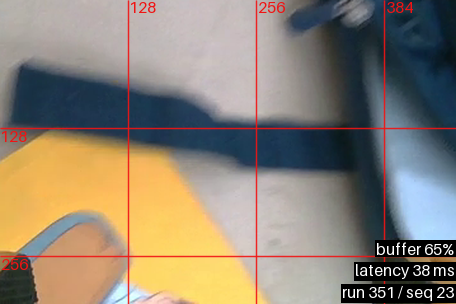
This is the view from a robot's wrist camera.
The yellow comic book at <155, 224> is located 3.9 inches from the end effector's fingertips.
